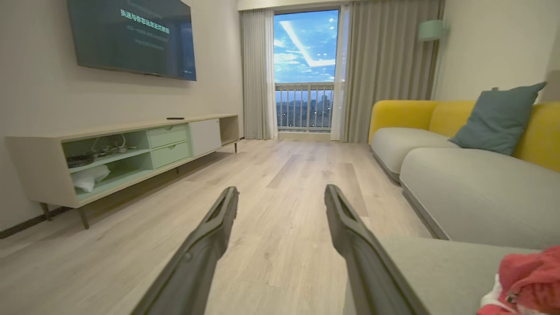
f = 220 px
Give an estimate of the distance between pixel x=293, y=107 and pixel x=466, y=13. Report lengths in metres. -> My estimate is 2.522 m.
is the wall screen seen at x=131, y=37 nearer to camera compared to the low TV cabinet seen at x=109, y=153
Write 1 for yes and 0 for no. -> 0
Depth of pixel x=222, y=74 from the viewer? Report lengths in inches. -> It's 119.6 in away.
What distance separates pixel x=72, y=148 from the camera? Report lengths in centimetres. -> Its depth is about 117.4 cm.
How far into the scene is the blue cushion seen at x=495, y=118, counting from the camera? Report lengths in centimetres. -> The blue cushion seen at x=495, y=118 sits about 126.8 cm away.
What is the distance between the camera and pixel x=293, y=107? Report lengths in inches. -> I'd estimate 154.1 in.
